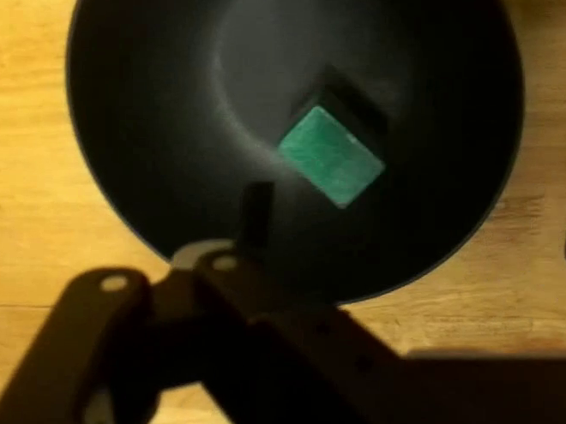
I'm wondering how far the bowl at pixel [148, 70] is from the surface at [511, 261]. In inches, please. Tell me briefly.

Approximately 7.6 inches.

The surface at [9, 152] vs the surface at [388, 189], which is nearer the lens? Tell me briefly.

That would be the surface at [388, 189].

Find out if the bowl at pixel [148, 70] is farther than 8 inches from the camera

Yes

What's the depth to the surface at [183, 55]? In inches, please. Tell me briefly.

Maybe 11.1 inches.

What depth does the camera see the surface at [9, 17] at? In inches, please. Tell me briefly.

Maybe 12.0 inches.

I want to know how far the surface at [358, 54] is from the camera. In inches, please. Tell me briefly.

10.8 inches from the camera.

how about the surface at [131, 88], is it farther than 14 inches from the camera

No

